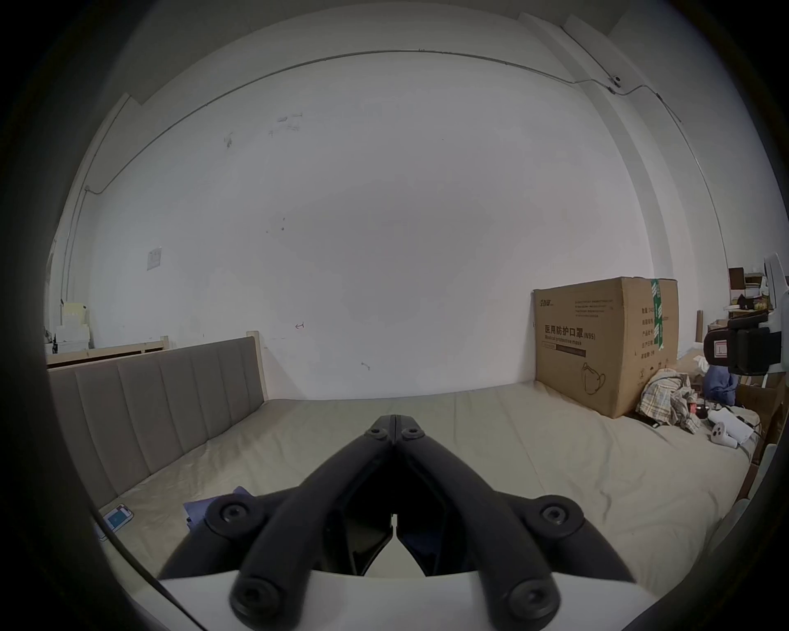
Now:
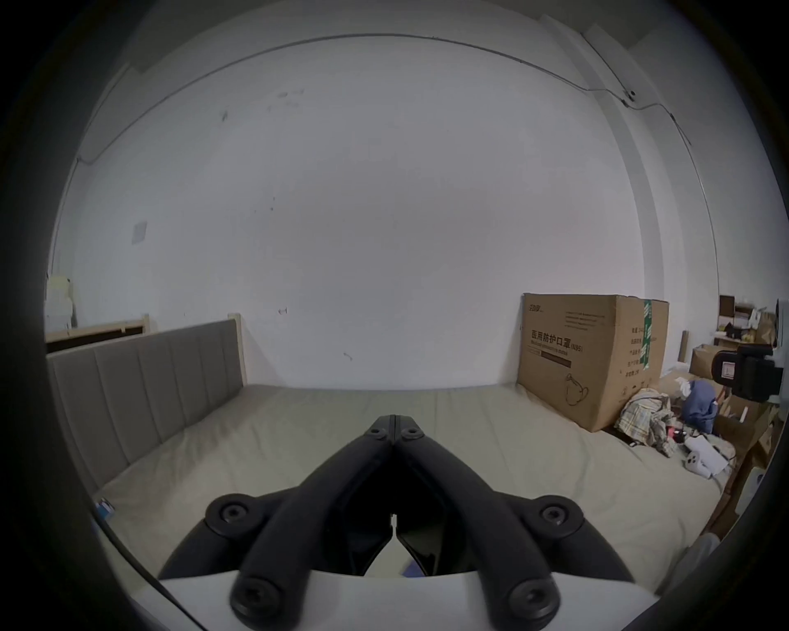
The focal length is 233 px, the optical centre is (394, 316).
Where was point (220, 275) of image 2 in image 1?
[236, 296]
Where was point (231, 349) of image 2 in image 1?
[251, 365]
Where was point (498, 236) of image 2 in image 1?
[502, 237]
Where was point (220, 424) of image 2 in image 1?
[242, 436]
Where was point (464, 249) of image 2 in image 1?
[470, 252]
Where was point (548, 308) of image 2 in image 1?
[558, 301]
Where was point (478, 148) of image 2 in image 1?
[474, 154]
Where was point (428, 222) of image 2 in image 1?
[432, 230]
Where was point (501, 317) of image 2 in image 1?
[513, 316]
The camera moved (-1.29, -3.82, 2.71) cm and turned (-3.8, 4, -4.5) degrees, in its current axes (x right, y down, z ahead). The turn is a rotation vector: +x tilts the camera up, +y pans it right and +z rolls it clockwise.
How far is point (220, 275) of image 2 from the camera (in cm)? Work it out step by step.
Match in image 1: (236, 296)
Lens distortion: too large to triangulate
Depth by eye ≈ 104.9 cm
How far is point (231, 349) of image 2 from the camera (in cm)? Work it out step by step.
Match in image 1: (251, 365)
Lens distortion: too large to triangulate
Depth by eye ≈ 96.6 cm
